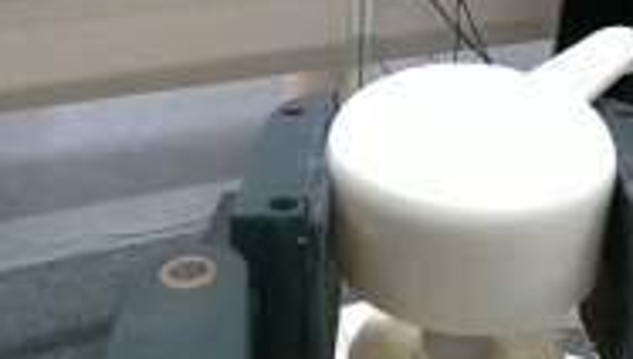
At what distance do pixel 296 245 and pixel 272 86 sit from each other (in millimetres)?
2391

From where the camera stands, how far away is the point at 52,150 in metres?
2.082

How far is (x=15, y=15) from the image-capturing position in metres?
1.436

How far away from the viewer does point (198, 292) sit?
71mm

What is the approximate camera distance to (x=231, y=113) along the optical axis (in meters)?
2.262

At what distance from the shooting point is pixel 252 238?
7.8 cm

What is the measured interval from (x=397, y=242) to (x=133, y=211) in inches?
70.47

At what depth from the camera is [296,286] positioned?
0.257 ft

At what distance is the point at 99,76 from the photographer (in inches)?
61.13

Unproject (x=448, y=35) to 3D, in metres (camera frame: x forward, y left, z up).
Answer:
(1.789, -0.331, 0.359)

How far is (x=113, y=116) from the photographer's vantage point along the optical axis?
225.6 cm

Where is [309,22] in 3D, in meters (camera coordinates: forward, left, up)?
(1.656, 0.012, 0.358)

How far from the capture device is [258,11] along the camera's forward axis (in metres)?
1.602

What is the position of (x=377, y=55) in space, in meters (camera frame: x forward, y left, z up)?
(1.760, -0.150, 0.300)
